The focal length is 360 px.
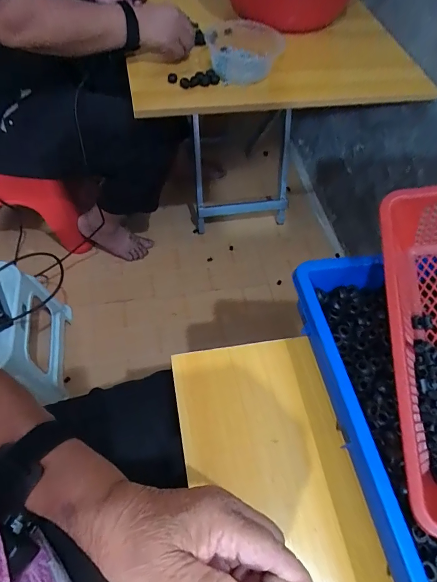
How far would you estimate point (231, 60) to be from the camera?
0.72 m

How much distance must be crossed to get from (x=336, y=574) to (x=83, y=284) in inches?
34.03

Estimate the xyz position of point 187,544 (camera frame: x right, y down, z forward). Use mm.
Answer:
(-19, 152, 214)

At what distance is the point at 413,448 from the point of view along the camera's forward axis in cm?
30.2

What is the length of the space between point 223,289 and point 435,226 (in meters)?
0.70

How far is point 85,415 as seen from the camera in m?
0.40

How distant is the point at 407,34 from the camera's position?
833mm

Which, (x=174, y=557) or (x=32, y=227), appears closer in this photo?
(x=174, y=557)

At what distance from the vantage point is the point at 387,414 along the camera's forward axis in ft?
1.20

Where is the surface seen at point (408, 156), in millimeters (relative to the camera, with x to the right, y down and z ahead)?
(440, -314, 849)

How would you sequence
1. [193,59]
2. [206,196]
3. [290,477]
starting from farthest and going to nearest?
[206,196]
[193,59]
[290,477]

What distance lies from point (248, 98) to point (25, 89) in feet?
1.33

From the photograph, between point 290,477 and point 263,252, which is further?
point 263,252

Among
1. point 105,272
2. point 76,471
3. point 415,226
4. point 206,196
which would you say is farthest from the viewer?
point 206,196

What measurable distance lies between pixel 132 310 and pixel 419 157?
0.79m

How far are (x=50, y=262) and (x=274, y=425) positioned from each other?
0.74 m

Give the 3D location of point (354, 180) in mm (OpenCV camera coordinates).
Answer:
(401, -328, 1076)

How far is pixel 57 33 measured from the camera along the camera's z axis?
581mm

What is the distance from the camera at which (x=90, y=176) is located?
0.79 metres

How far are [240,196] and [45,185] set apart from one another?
0.74 m

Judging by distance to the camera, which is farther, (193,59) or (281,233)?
(281,233)

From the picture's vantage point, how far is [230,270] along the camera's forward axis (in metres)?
1.09

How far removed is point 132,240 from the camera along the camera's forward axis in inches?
41.15
